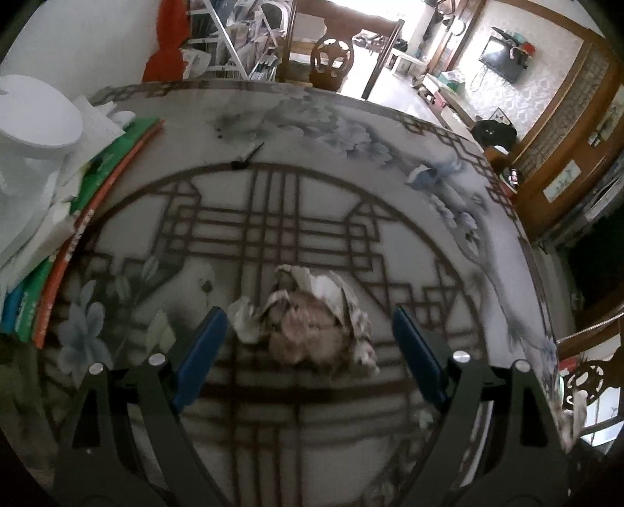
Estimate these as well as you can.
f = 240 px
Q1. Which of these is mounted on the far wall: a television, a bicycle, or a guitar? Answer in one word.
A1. Television

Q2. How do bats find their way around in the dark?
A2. Many bats use echolocation, making high-pitched calls and listening for the echoes.

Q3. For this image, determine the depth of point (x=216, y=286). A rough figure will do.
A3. Maybe 7in.

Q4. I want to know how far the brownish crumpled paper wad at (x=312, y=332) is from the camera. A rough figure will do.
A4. It's roughly 4in from the lens.

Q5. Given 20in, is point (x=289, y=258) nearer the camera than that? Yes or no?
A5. yes

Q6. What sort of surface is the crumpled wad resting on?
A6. It is resting on a table decorated with flowers and a dark lattice pattern.

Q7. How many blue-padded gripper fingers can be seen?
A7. Two gripper fingers

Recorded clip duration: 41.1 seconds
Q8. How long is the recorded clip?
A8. The recorded clip is 41.1 seconds long.

